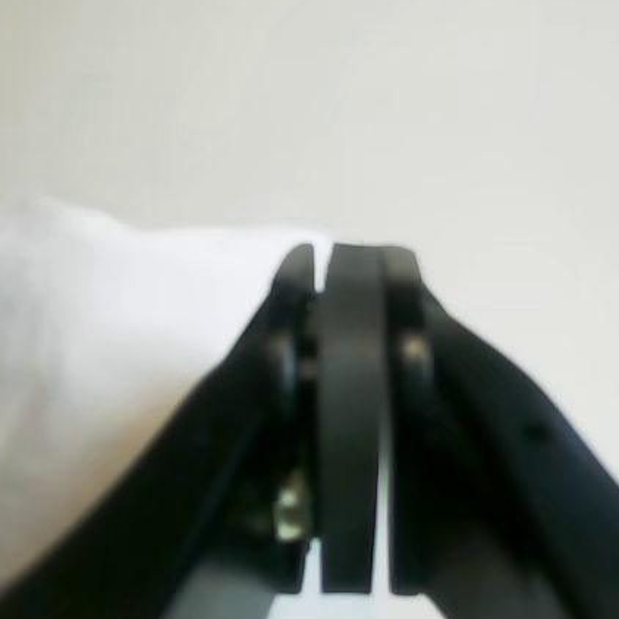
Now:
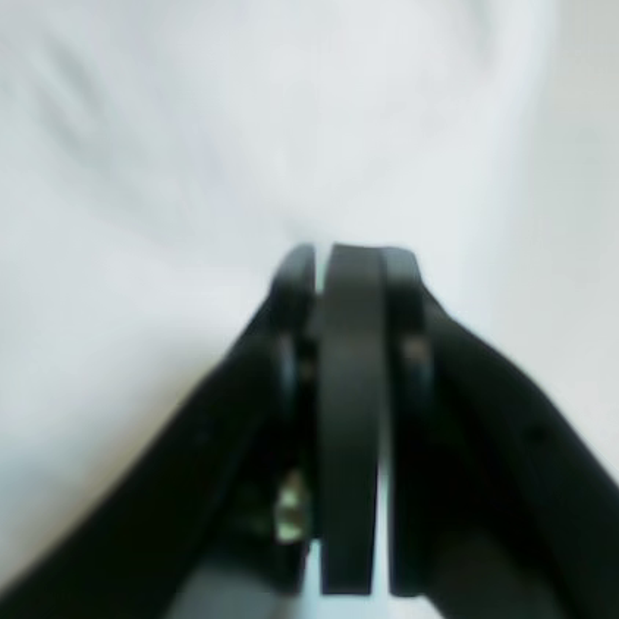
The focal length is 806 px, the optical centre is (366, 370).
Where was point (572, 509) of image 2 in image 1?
on the gripper
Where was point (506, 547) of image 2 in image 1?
on the gripper
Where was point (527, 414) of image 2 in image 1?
on the gripper
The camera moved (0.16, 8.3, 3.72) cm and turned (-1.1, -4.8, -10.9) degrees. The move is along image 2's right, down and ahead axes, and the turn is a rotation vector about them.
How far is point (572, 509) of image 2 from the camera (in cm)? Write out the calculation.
Match in image 1: it moves with the camera, so can't triangulate
Depth by eye: about 7.2 cm
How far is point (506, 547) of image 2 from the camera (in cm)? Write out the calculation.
Match in image 1: it moves with the camera, so can't triangulate
Depth by eye: about 7.4 cm
